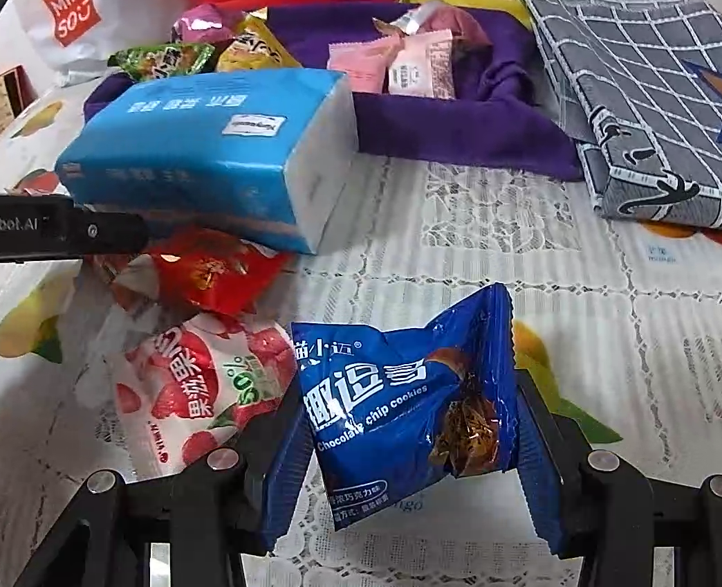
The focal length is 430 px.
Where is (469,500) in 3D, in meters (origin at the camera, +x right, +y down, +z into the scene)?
(0.033, 0.067, 0.123)

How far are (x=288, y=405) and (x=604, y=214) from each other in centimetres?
18.4

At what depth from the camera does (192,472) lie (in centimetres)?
7.5

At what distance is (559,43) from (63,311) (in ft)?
1.12

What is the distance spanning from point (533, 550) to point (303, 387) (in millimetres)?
90

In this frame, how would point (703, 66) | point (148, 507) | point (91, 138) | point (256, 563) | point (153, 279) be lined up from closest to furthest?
point (148, 507) < point (256, 563) < point (153, 279) < point (91, 138) < point (703, 66)

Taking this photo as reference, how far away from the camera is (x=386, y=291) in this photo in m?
0.18

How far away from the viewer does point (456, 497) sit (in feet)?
0.41

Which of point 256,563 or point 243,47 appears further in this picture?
point 243,47

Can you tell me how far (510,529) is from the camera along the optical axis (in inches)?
4.55

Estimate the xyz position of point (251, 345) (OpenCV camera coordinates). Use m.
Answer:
(-0.040, 0.019, 0.151)

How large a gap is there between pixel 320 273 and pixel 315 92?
8.4cm

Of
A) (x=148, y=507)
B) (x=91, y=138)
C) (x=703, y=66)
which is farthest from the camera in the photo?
(x=703, y=66)

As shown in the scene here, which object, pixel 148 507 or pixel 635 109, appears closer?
pixel 148 507

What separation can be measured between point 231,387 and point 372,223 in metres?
0.11

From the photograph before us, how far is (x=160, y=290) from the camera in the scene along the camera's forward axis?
166 millimetres

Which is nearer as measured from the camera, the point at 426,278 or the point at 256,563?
the point at 256,563

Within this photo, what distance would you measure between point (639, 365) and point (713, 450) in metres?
0.05

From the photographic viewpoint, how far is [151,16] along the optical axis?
1.229ft

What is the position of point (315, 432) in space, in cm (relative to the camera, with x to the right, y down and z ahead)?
(-1.1, 3.3, 9.7)

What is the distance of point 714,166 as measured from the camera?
17.4cm

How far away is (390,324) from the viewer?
171mm

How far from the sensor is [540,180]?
21.5 centimetres
